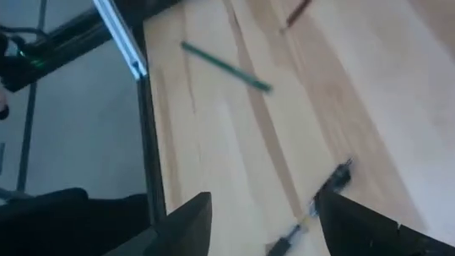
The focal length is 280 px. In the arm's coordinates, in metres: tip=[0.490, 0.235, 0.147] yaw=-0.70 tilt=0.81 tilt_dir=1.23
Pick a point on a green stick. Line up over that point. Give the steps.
Green stick: at (224, 66)
Where the gripper would land: (311, 235)
Offset right in the picture ~ -0.089 m
Offset up in the picture ~ 0.208 m
Picture right, in the arm's axes = (cos(yaw), sin(yaw)) = (cos(-0.70), sin(-0.70)) = (0.765, -0.644)
Picture up, in the arm's axes = (-sin(yaw), cos(yaw)) = (0.644, 0.765)
Move = offset right * picture right + offset up * picture up = -0.089 * (0.765, -0.644) + 0.208 * (0.644, 0.765) = (0.066, 0.216) m
New position = tip + move = (0.490, 0.235) + (0.066, 0.216) = (0.556, 0.451) m
Length of the move = sqrt(0.066**2 + 0.216**2) = 0.226 m
Lined up before the move (within 0.02 m)? 0.226 >= 0.02, so no
